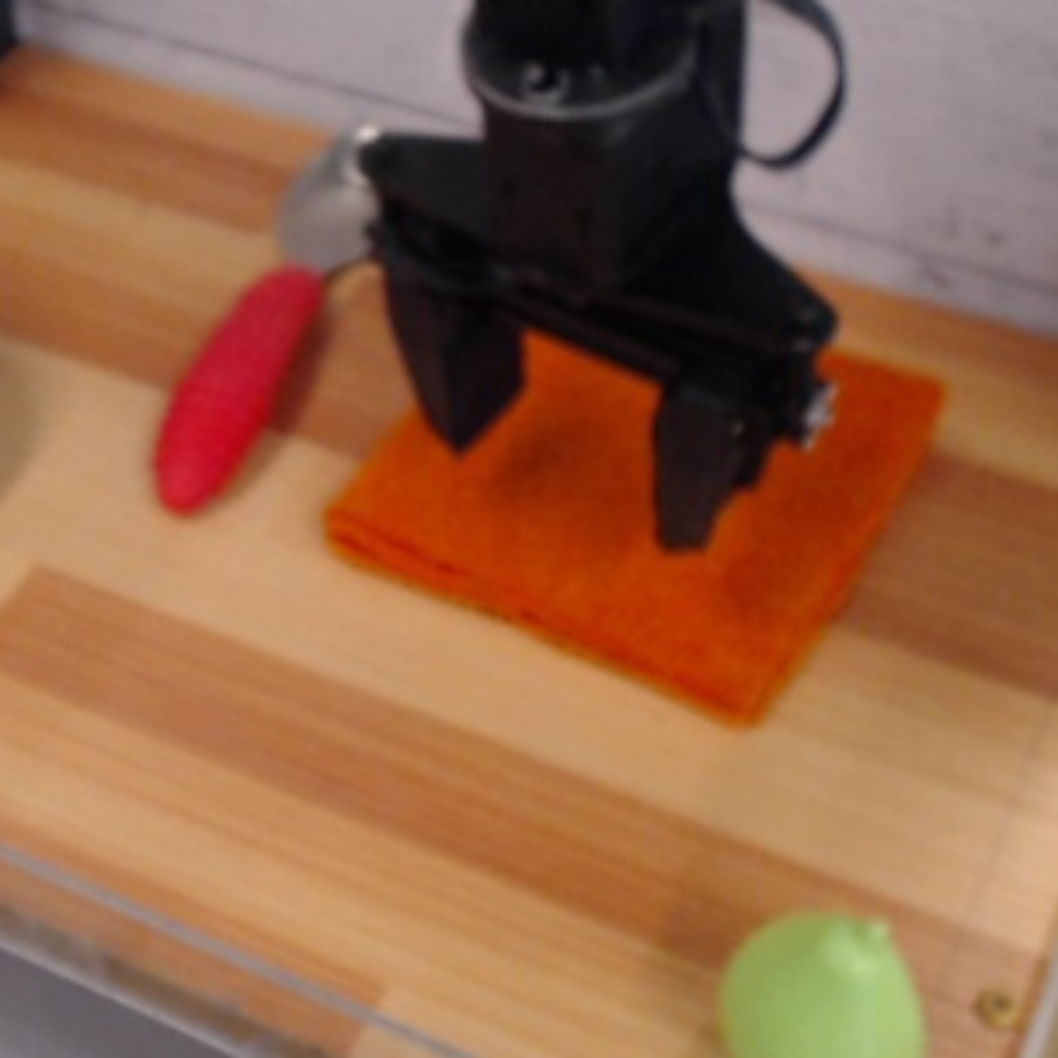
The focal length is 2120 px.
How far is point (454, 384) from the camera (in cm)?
43.7
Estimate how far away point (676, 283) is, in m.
0.38
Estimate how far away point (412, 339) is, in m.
0.43
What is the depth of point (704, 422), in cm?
38.6
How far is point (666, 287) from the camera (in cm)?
38.2
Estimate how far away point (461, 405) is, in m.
0.44
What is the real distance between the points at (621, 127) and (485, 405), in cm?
10.3
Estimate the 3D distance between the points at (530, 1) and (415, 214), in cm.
7.8
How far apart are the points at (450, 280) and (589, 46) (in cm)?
7.9
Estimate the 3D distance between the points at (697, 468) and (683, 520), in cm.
1.9
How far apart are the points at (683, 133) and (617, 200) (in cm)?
2.1
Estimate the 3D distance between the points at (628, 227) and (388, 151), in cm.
6.1
